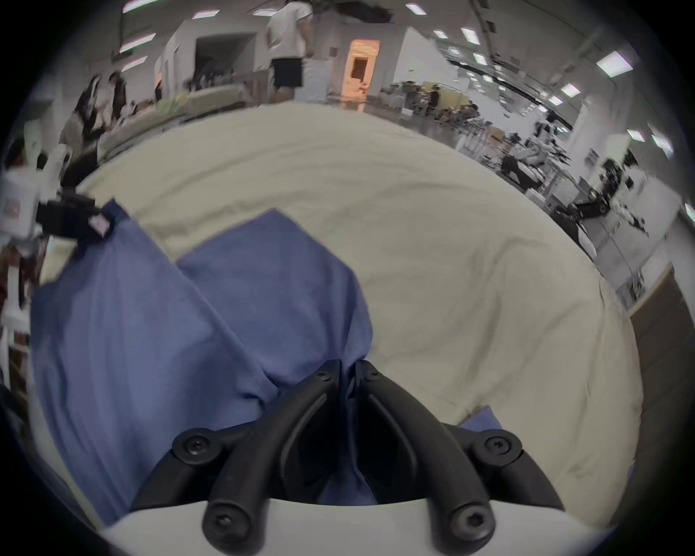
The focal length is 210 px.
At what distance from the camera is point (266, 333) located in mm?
111

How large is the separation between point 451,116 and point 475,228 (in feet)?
21.508

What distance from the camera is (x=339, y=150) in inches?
12.89

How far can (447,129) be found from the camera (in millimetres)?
4392

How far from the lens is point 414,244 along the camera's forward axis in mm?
199

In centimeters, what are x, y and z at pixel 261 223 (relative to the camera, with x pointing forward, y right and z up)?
(16.8, -7.6, 4.9)

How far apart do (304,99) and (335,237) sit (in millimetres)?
2800

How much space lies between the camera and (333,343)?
112 millimetres

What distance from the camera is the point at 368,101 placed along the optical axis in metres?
4.986

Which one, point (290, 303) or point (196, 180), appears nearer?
point (290, 303)

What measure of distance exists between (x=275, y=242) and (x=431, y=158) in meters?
0.464

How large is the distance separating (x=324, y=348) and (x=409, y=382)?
6.1cm

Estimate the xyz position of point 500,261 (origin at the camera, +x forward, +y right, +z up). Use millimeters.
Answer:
(216, 196, 22)

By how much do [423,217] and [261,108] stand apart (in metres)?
0.860

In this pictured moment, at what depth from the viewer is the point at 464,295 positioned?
0.558 ft

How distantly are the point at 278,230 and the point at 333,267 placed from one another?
55 mm

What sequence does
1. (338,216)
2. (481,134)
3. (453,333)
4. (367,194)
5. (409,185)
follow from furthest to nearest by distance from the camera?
(481,134) → (409,185) → (367,194) → (338,216) → (453,333)

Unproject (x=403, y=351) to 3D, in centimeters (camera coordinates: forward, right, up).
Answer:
(13.1, 3.8, -5.0)

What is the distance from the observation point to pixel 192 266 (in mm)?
123

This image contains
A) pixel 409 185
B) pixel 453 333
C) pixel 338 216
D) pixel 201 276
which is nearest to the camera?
pixel 201 276

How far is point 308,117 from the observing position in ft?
1.656

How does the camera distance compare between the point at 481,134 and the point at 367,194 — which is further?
the point at 481,134

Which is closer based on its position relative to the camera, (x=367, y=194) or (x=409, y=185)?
(x=367, y=194)
